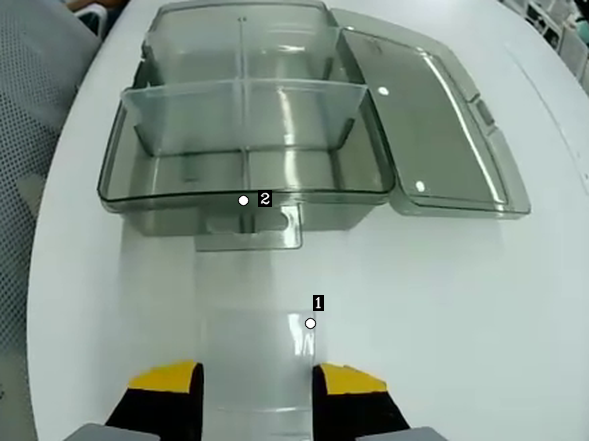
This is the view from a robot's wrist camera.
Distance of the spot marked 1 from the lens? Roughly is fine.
That's 127 millimetres.
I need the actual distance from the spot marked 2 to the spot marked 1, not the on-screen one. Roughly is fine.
~68 millimetres
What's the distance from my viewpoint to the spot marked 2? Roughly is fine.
97 millimetres.
